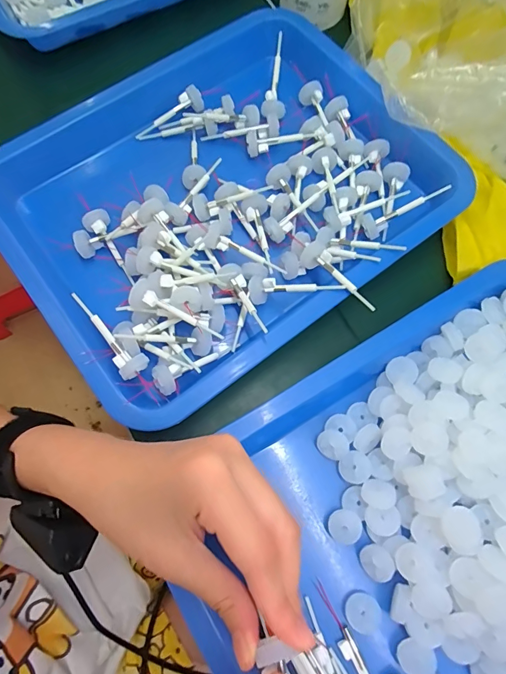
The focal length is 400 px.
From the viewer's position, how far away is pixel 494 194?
12.81 inches

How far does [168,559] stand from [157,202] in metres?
0.244

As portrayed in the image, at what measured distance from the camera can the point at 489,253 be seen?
12.10 inches

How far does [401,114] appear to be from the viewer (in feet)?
1.023

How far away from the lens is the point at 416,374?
0.279m

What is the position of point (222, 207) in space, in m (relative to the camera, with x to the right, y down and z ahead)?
(-0.025, -0.102, 0.318)

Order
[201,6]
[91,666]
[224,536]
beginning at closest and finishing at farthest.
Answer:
[224,536], [91,666], [201,6]

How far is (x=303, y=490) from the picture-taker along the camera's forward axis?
0.871 ft

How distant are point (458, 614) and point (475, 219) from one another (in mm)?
271

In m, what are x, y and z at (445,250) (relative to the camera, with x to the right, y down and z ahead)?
(0.155, -0.069, 0.327)

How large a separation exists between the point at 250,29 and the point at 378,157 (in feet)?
0.551

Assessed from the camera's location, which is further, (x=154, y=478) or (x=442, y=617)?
(x=442, y=617)

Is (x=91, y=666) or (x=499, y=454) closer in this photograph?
(x=499, y=454)

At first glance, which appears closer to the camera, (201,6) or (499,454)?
(499,454)

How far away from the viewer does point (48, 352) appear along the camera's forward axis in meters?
1.111

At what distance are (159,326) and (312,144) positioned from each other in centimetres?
20.8

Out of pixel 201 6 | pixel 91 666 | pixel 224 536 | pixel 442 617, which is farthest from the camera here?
pixel 201 6

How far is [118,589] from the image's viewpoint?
15.03 inches

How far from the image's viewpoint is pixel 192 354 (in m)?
0.289

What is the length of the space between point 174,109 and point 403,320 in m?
0.274

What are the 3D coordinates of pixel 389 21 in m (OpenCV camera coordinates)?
(0.118, -0.276, 0.362)

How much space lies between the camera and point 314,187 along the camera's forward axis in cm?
32.6

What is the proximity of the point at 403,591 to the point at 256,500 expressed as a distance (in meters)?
0.137
